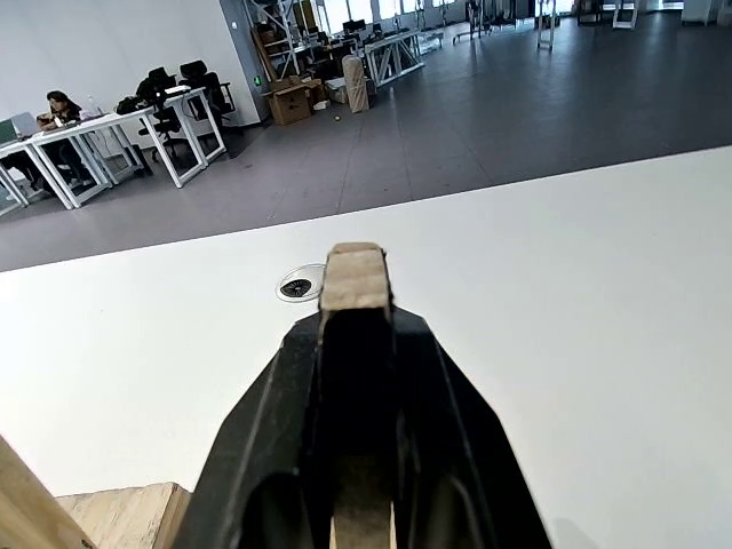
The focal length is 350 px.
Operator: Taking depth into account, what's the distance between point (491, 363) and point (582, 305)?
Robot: 8.1 cm
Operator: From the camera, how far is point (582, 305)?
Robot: 23.5 cm
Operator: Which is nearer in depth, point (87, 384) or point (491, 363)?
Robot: point (491, 363)
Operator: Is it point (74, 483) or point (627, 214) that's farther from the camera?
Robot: point (627, 214)
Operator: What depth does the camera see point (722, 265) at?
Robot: 24.0 cm
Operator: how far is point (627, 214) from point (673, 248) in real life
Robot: 5.8 cm
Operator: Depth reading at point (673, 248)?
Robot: 26.4 cm
